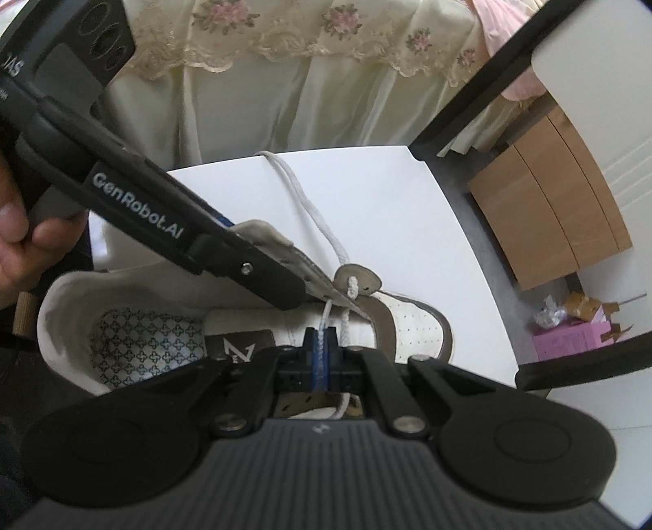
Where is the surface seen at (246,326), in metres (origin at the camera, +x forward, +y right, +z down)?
(0.167, -0.041, 0.036)

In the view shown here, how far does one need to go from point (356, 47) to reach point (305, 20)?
0.325 ft

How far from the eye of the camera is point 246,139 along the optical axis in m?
0.429

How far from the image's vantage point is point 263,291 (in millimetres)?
136

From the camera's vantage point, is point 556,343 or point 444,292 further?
point 556,343

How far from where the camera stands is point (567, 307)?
0.711 metres

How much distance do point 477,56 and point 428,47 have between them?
0.155m

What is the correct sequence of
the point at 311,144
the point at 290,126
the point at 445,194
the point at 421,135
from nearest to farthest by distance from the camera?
1. the point at 421,135
2. the point at 290,126
3. the point at 311,144
4. the point at 445,194

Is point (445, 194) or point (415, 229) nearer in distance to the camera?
point (415, 229)

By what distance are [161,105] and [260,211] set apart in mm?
204

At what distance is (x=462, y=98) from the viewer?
26.6cm

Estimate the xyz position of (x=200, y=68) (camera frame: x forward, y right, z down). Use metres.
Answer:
(0.269, -0.131, -0.216)

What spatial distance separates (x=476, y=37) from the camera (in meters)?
0.389

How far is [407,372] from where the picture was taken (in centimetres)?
8.8

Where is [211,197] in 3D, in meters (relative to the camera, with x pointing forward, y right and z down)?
(0.253, -0.094, -0.057)

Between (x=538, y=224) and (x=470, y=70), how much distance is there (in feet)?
1.548

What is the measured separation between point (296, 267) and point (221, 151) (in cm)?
34.7

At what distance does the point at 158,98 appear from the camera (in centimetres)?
28.6

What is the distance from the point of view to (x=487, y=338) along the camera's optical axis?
290 mm

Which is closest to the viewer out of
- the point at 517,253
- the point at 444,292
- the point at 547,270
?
the point at 444,292

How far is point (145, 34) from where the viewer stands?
202 millimetres

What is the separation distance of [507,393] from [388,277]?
8.71 inches

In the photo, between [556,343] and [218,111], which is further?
[556,343]
